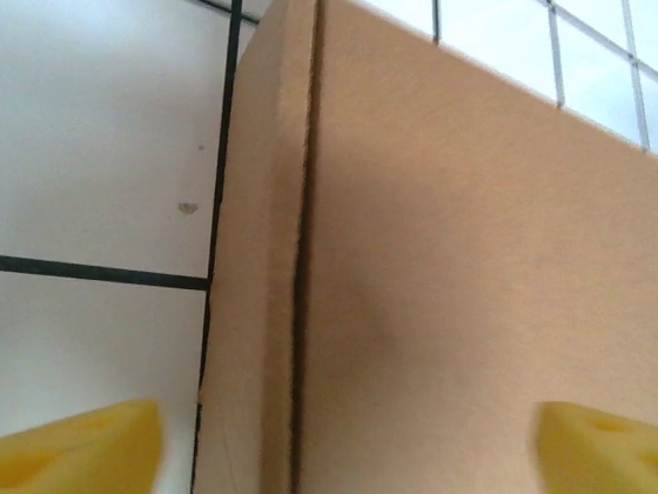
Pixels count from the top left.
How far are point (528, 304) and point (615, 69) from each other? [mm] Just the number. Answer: 254
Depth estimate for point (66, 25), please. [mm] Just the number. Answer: 140
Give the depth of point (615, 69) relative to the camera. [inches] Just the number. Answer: 12.6
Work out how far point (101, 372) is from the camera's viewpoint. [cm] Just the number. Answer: 12.6
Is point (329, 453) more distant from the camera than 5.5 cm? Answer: yes
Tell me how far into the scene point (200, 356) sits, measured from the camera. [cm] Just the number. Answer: 14.0
